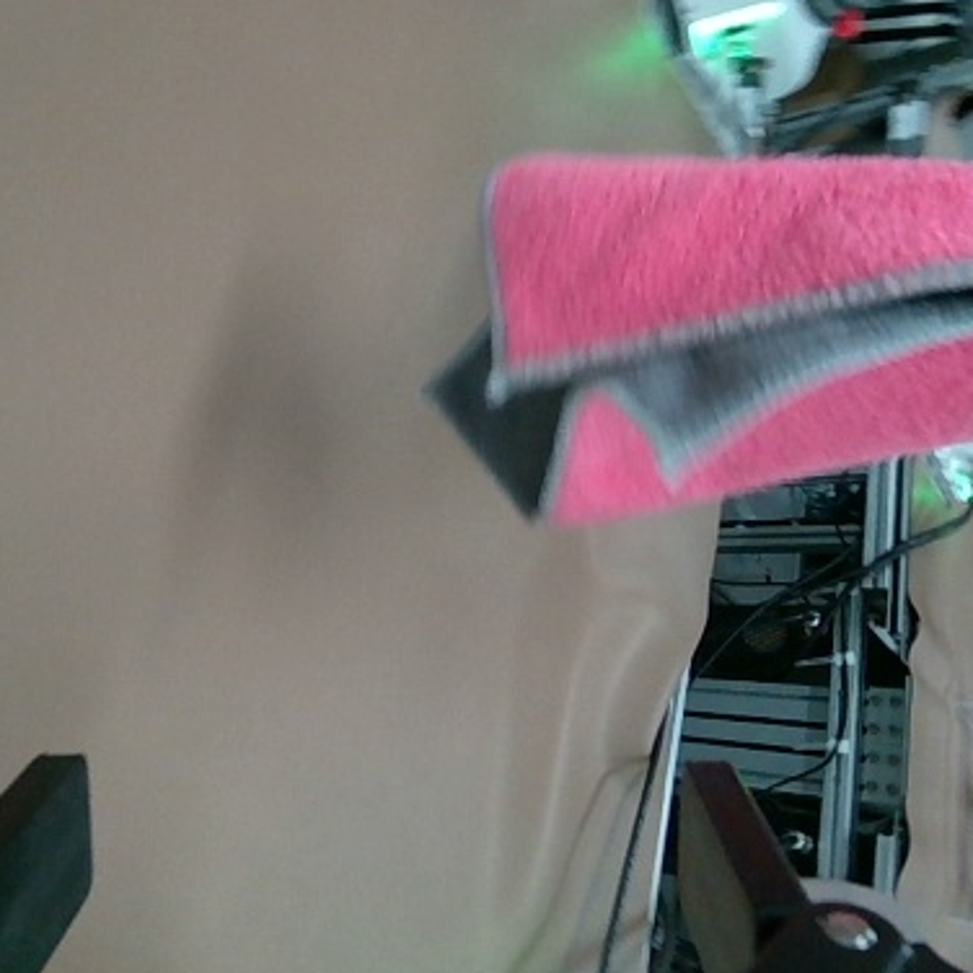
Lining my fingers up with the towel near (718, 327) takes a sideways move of 4 inches to the right.
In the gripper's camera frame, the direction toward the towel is up.
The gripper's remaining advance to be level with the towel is 6 inches.
